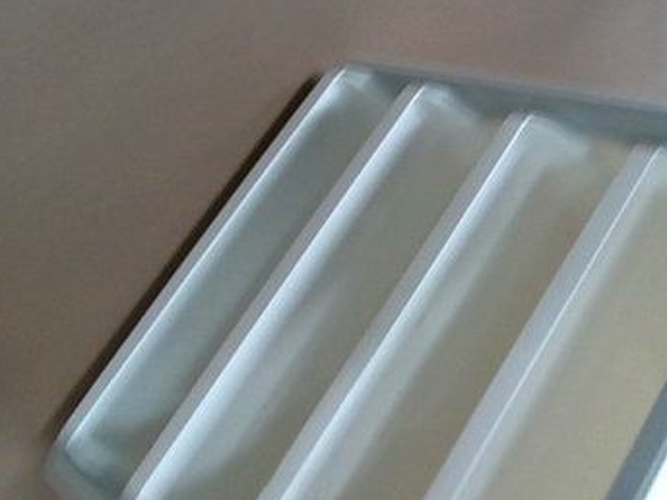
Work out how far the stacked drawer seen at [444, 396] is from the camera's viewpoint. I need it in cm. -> 32.2
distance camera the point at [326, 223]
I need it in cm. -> 38.3
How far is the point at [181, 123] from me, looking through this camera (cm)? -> 41.2
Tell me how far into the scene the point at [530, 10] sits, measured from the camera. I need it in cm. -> 59.1
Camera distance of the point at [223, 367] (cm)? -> 36.4
